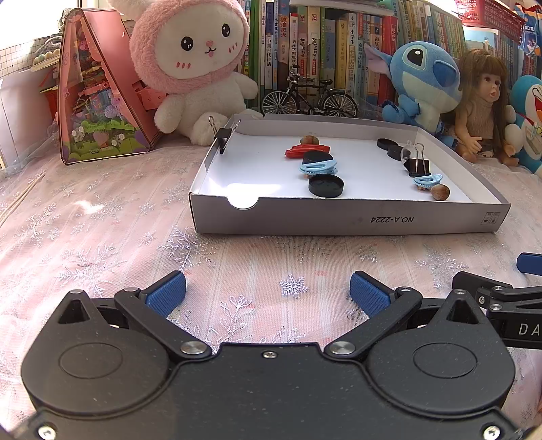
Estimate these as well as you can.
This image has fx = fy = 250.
viewer distance to the spot at [212, 58] - 26.9 centimetres
Euclidean the spot at [254, 392]–the spot at [237, 54] - 36.4 centimetres
sensor-to-spot at [254, 392] distance - 4.5 centimetres
proximity winner the spot at [113, 184] vs the spot at [376, 155] - the spot at [113, 184]
3D dist the spot at [212, 58] to the spot at [120, 88] - 13.2 centimetres
